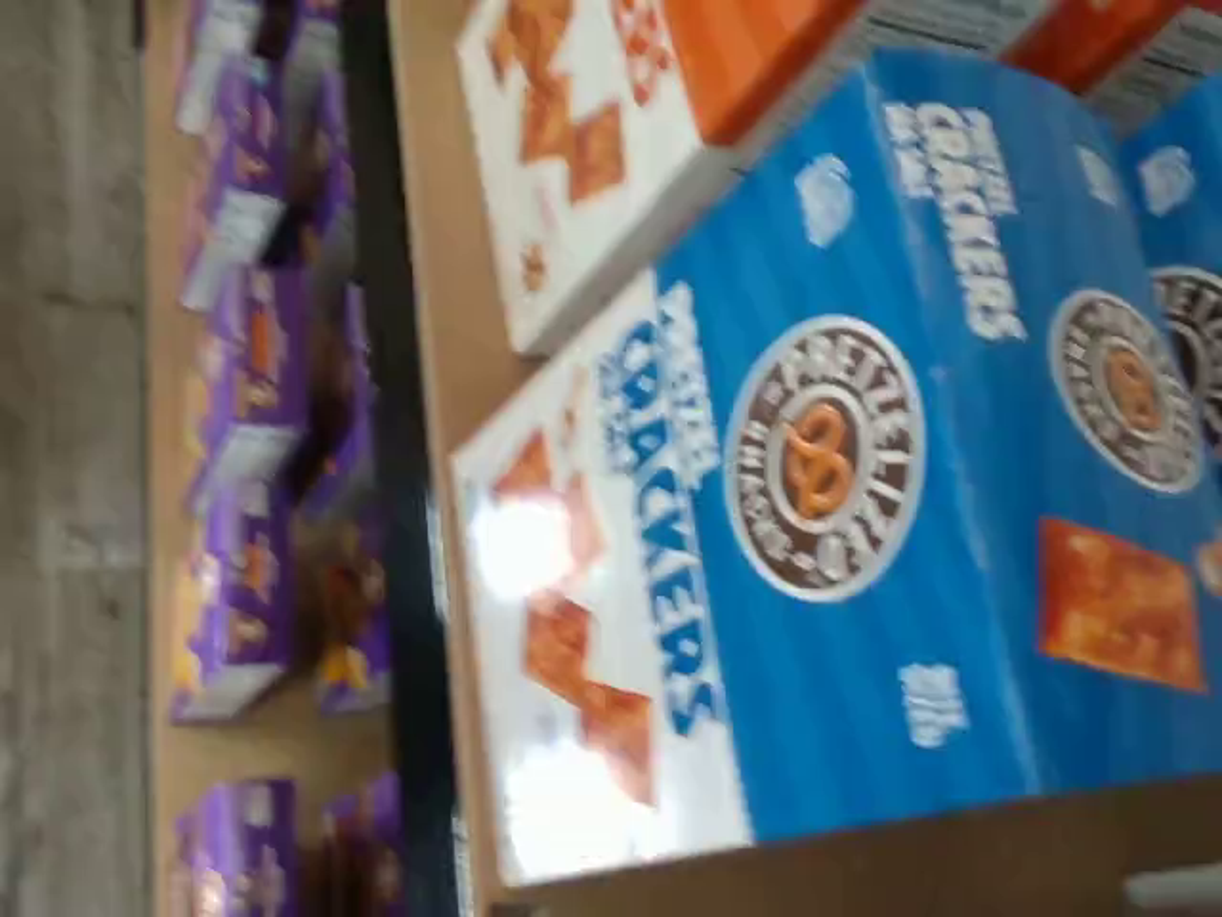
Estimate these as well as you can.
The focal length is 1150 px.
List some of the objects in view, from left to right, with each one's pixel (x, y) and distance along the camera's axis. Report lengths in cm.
- purple snack box: [180, 875]; 84.8 cm
- purple snack box: [237, 637]; 79.0 cm
- purple snack box: [239, 195]; 93.2 cm
- purple snack box: [245, 860]; 73.7 cm
- purple snack box: [252, 356]; 87.3 cm
- purple snack box: [314, 54]; 102.4 cm
- purple snack box: [331, 232]; 101.3 cm
- purple snack box: [344, 482]; 97.3 cm
- purple snack box: [354, 675]; 91.4 cm
- purple snack box: [382, 795]; 83.7 cm
- orange cracker box: [604, 128]; 36.3 cm
- blue cracker box: [881, 493]; 21.6 cm
- orange cracker box: [1131, 60]; 32.7 cm

